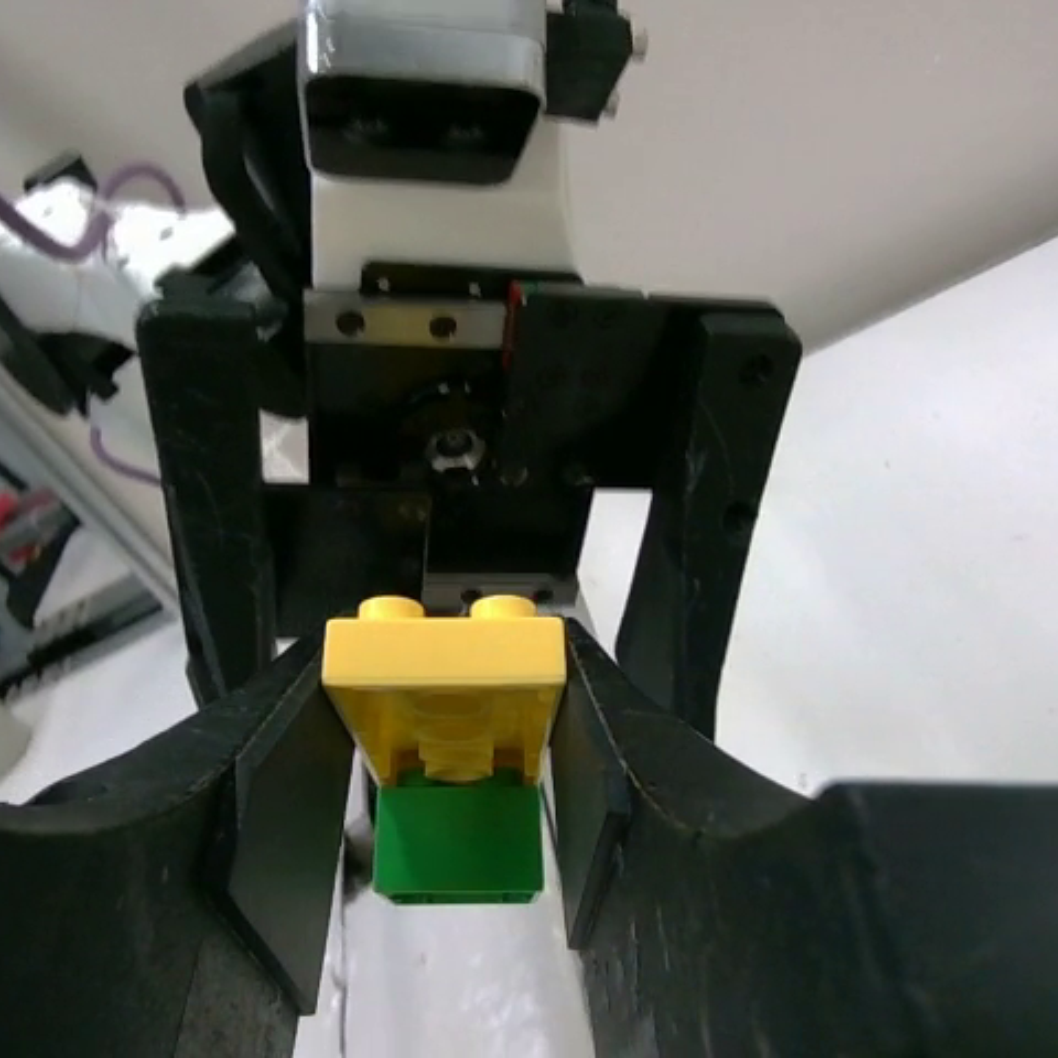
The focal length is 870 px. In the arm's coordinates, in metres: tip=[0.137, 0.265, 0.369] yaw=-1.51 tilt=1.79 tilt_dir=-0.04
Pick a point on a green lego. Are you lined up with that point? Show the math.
Green lego: pixel (450, 843)
Going straight down, the gripper lands: below the image
Error right in the image ≈ -0.007 m
Error up in the image ≈ -0.030 m (measured parallel to the ground, though from here the point appears above the landing spot)
Image right, in the arm's axes = (cos(yaw), sin(yaw)) = (cos(-1.51), sin(-1.51)) = (0.061, -0.998)
Image up, in the arm's axes = (-sin(yaw), cos(yaw)) = (0.998, 0.061)
Move = error right · image right + error up · image up = -0.007 · (0.061, -0.998) + (-0.030) · (0.998, 0.061) = (-0.030, 0.005) m
New position = tip + move = (0.137, 0.265) + (-0.030, 0.005) = (0.107, 0.270) m
Length of the move = √((-0.030)² + 0.005²) = 0.030 m
Lined up (within 0.02 m)? 0.030 ≥ 0.02, so no
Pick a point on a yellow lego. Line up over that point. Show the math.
Yellow lego: pixel (446, 695)
Going straight down, the gripper lands: below the image
Error right in the image ≈ 0.008 m
Error up in the image ≈ -0.032 m (measured parallel to the ground, though from here the point appears above the landing spot)
Image right, in the arm's axes = (cos(yaw), sin(yaw)) = (cos(-1.51), sin(-1.51)) = (0.061, -0.998)
Image up, in the arm's axes = (-sin(yaw), cos(yaw)) = (0.998, 0.061)
Move = error right · image right + error up · image up = 0.008 · (0.061, -0.998) + (-0.032) · (0.998, 0.061) = (-0.031, -0.010) m
New position = tip + move = (0.137, 0.265) + (-0.031, -0.010) = (0.106, 0.255) m
Length of the move = √((-0.031)² + (-0.010)²) = 0.033 m
Lined up before the move (within 0.02 m)? 0.033 ≥ 0.02, so no
